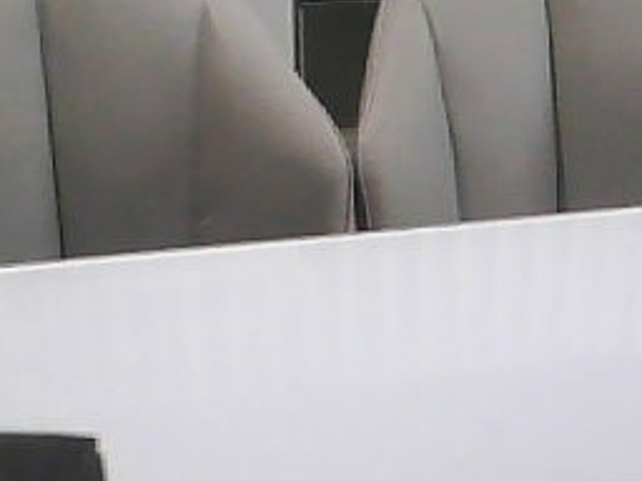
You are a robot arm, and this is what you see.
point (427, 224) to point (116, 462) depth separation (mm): 533
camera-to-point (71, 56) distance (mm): 1141
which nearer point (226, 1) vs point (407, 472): point (407, 472)
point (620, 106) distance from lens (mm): 1239
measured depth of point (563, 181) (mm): 1263
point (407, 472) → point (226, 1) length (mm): 659
